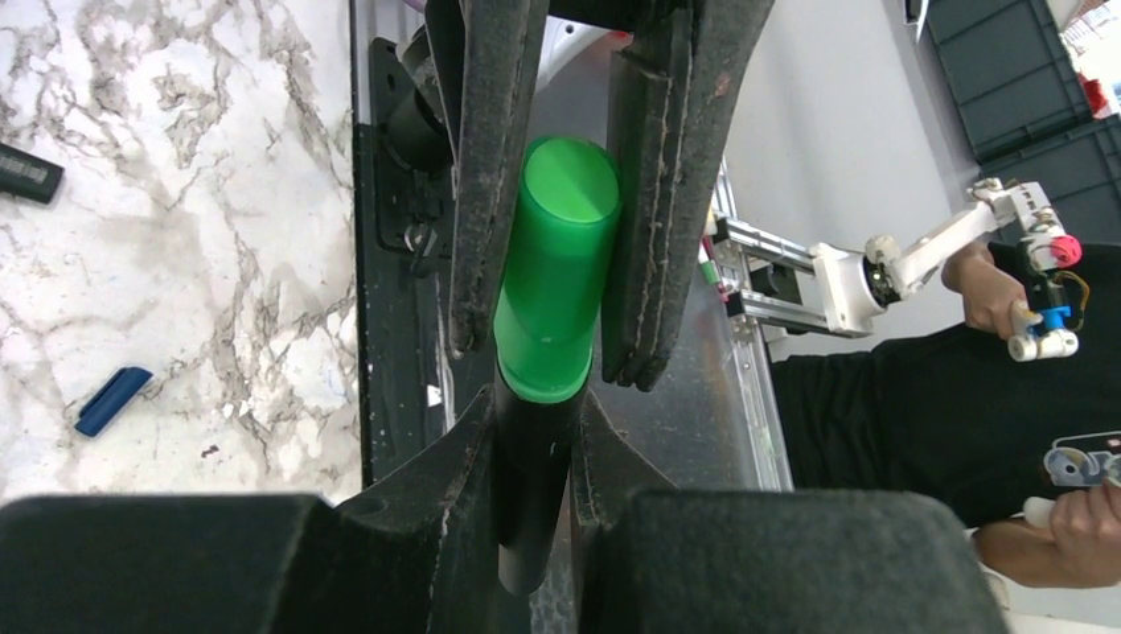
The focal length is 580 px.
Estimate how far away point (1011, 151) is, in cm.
181.9
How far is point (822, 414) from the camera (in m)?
1.047
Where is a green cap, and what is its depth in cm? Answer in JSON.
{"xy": [562, 237], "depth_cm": 7.6}
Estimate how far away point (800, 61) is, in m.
2.402
